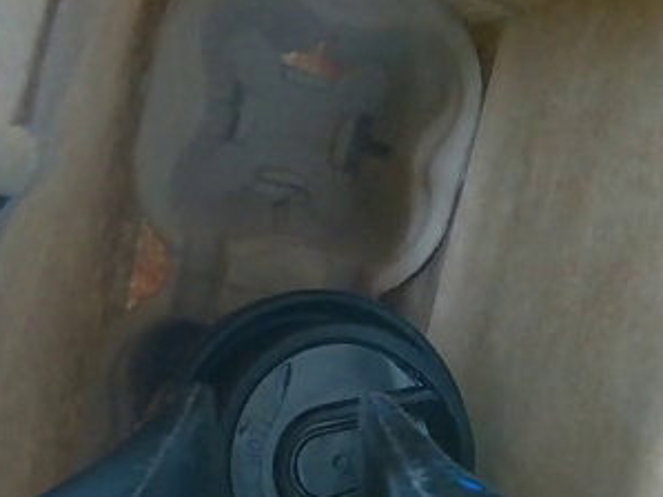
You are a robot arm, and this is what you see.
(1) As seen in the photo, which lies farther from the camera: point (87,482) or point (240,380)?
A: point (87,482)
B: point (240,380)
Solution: B
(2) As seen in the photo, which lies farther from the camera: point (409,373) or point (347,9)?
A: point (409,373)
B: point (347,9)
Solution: B
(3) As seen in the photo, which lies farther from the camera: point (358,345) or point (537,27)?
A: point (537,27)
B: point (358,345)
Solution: A
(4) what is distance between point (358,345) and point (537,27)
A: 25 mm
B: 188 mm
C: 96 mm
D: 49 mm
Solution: C
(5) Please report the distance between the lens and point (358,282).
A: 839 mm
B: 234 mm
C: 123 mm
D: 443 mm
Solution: B
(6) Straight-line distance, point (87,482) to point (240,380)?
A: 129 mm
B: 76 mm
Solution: B
